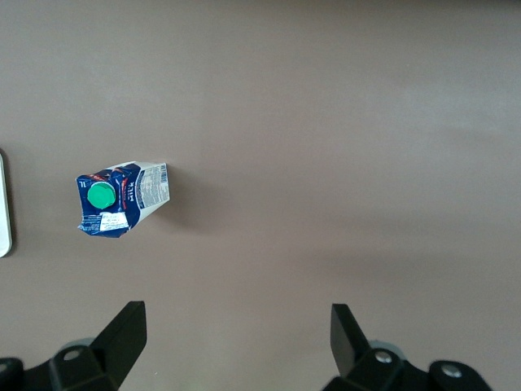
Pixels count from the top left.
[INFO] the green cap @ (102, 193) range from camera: 0.384 metres.
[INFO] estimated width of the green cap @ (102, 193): 0.034 metres.
